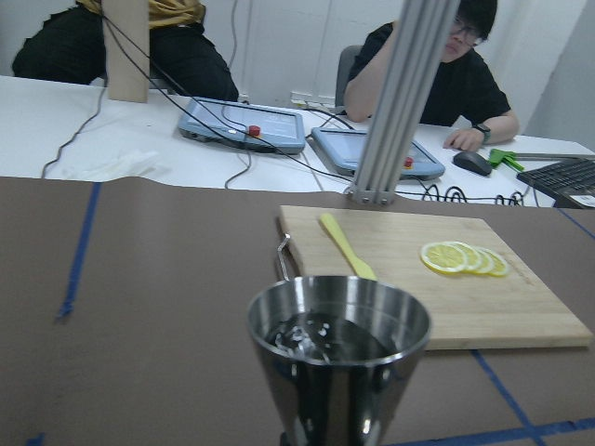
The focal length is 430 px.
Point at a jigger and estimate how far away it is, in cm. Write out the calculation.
Pixel: (336, 399)
Opposite edges: (260, 360), (417, 360)
Size in the image = 417 - 260 = 157 px
Physical size ≈ 3.9 cm
Depth = focal length · physical size / size in the image = 430 · 3.9 / 157 = 10.7 cm
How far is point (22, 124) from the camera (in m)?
0.89
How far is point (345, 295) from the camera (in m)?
0.14
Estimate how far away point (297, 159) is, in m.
1.02
